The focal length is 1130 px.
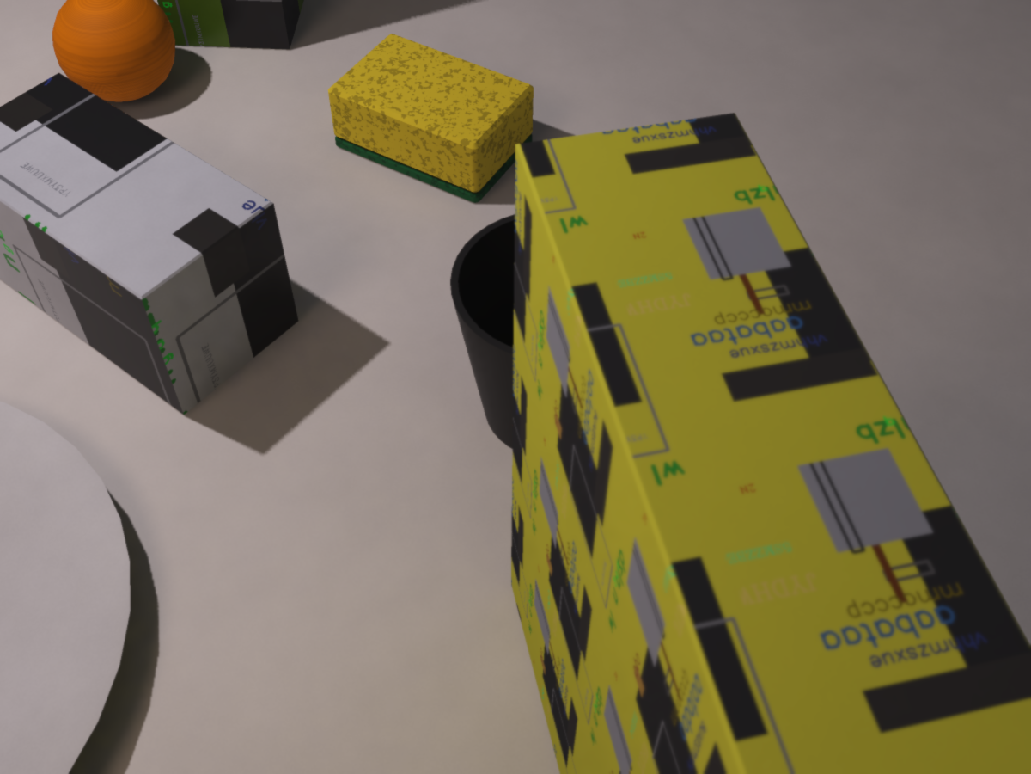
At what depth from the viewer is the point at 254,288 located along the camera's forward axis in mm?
481

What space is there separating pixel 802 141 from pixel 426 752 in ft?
1.241

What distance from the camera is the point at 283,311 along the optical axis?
0.507 metres

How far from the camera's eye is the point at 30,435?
0.459m

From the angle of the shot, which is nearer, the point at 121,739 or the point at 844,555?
the point at 844,555

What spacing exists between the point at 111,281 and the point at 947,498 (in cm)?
33.5

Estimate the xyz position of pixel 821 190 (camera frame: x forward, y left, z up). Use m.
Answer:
(0.579, -0.156, 0.100)

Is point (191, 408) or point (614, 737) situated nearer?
point (614, 737)

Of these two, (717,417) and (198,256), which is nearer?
(717,417)

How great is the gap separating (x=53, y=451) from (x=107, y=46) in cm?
23.4

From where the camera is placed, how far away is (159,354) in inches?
17.97

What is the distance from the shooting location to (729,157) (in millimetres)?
266

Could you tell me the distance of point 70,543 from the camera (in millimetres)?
432

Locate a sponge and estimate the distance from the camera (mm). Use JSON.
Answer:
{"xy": [432, 116], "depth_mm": 555}

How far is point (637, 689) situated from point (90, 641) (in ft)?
0.798

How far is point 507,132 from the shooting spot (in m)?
0.566

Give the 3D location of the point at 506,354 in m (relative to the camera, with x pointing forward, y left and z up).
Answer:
(0.410, 0.003, 0.012)

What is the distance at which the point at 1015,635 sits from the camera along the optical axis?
0.625 feet
